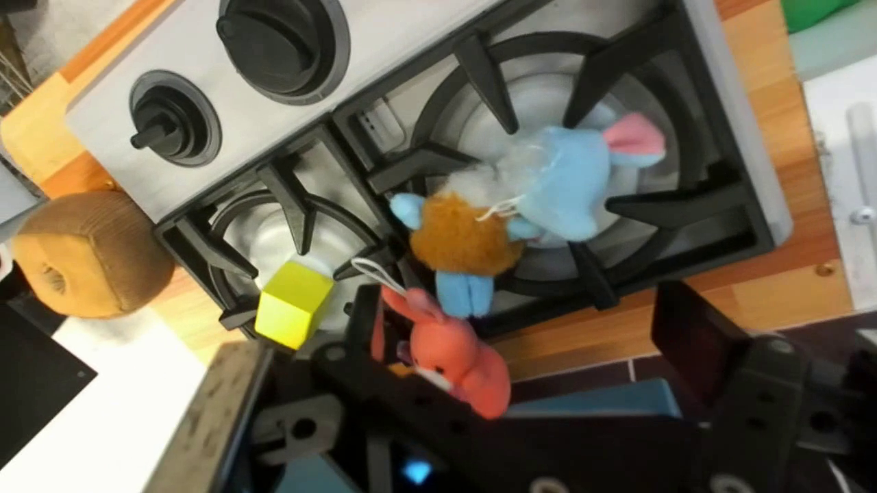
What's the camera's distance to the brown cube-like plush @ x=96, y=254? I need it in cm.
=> The camera is 26.2 cm from the brown cube-like plush @ x=96, y=254.
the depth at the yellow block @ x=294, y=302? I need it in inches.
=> The camera is 9.7 in from the yellow block @ x=294, y=302.
